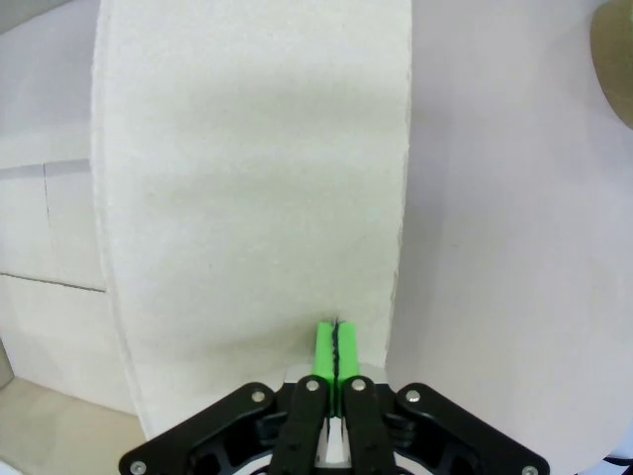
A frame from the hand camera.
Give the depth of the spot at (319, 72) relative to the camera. 13.0 centimetres
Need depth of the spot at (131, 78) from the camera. 12.7 centimetres
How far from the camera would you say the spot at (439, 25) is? 17.0 centimetres
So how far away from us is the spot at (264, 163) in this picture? 14.0 centimetres
